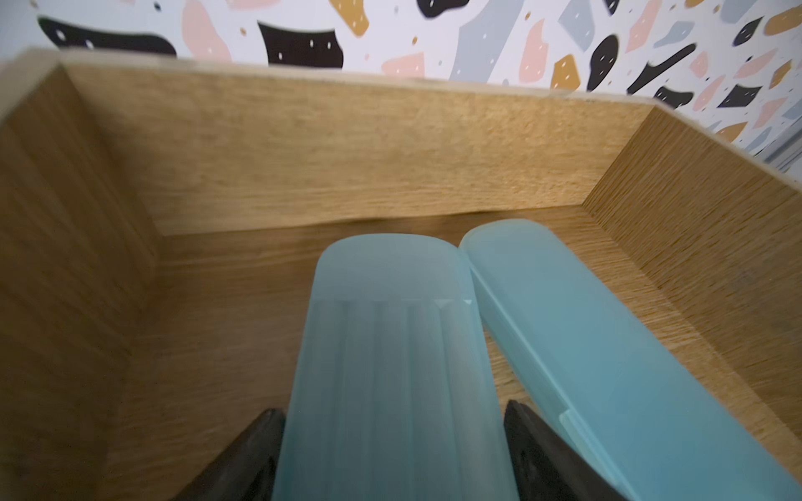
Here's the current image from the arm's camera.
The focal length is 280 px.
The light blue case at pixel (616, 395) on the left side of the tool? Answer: no
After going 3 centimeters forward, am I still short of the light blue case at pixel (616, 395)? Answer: no
